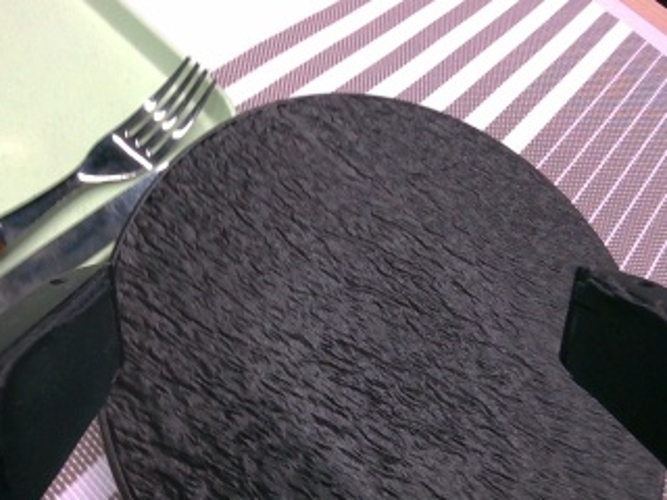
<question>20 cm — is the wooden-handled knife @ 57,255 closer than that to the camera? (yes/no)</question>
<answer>yes</answer>
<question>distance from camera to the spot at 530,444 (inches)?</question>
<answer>Approximately 6.7 in.</answer>
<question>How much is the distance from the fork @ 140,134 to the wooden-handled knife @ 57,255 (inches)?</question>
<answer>Estimated: 2.5 in.</answer>
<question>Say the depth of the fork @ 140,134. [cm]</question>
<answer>Estimated at 18.7 cm.</answer>
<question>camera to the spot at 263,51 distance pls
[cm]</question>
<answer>The spot at 263,51 sits about 23.3 cm away.</answer>
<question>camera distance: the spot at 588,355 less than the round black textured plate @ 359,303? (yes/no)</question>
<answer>yes</answer>
